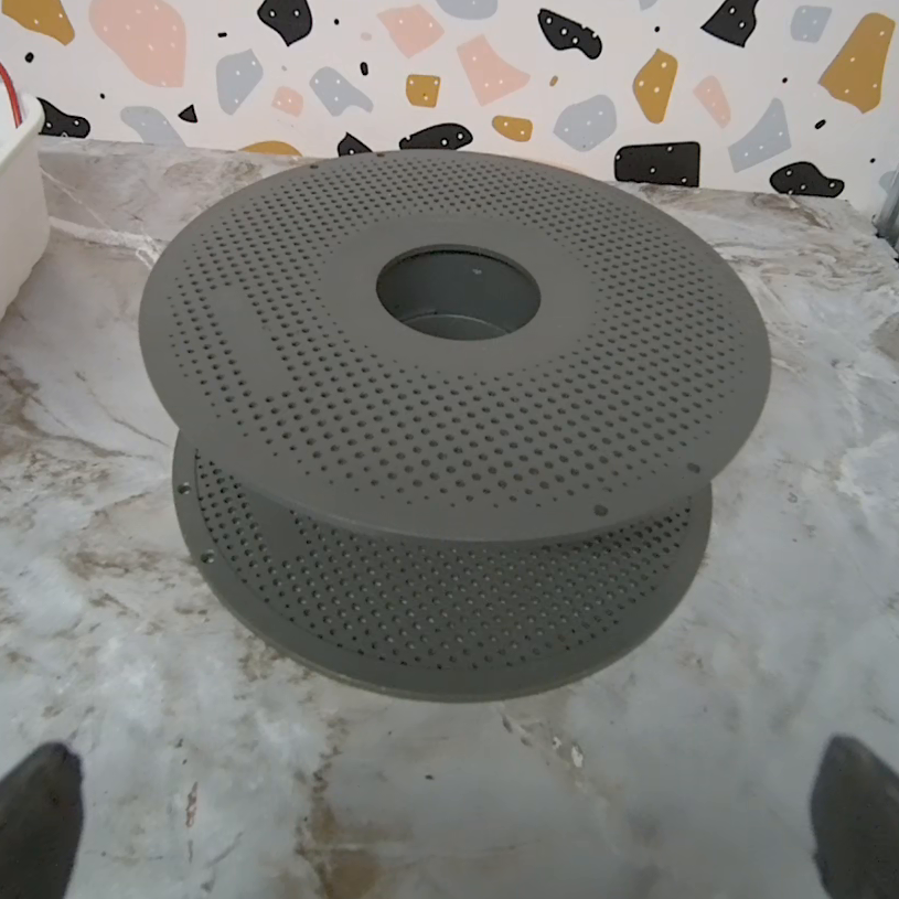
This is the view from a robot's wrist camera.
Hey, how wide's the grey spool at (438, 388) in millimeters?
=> roughly 153 mm
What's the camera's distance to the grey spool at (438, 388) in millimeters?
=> roughly 207 mm
